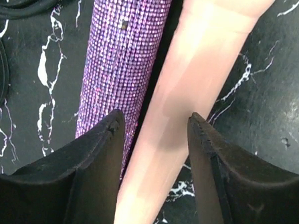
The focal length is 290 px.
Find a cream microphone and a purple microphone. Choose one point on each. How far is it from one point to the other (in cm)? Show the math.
Cream microphone: at (215, 46), depth: about 13.6 cm
Purple microphone: at (131, 7), depth: about 13.9 cm
Gap across the image: about 4.4 cm
Depth gap = 13.9 - 13.6 = 0.3 cm
Distance = sqrt(gap across the image^2 + depth gap^2) = sqrt(4.4^2 + 0.3^2) = 4.4 cm
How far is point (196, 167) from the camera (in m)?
0.11
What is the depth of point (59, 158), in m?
0.09
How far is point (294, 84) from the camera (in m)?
0.16
